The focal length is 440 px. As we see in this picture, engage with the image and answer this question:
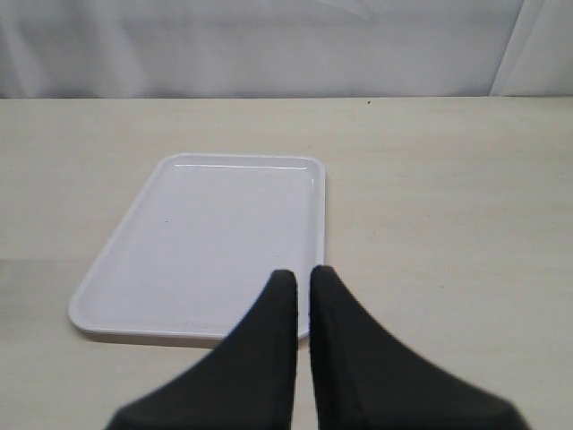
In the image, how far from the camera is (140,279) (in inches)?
15.40

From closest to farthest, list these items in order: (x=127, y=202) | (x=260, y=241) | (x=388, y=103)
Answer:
(x=260, y=241), (x=127, y=202), (x=388, y=103)

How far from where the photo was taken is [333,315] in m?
0.088

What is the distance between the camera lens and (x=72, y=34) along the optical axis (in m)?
0.692

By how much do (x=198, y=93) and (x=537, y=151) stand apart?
51.4 centimetres

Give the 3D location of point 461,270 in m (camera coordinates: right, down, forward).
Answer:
(0.158, 0.065, 0.399)

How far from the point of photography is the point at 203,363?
7.1 centimetres

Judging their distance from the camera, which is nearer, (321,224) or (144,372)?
(144,372)

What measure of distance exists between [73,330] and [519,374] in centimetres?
33.4

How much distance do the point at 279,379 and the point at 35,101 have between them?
0.799 m

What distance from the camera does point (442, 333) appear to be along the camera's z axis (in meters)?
0.343

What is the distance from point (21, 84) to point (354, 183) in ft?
1.951

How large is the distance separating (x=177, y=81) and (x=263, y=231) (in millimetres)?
397

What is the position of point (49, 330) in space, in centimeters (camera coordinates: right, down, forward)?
(-18.5, 10.4, 35.0)

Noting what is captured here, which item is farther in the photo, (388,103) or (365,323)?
(388,103)

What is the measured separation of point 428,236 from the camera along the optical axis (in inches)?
17.23

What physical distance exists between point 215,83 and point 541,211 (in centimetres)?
50.8

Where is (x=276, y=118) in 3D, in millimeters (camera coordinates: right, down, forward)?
(-14, -119, 666)

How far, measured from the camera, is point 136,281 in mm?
389

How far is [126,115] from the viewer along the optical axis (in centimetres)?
68.1

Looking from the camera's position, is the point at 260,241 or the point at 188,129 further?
the point at 188,129

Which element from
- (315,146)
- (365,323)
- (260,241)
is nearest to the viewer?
(365,323)

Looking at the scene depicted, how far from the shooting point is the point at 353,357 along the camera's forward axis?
0.071 meters
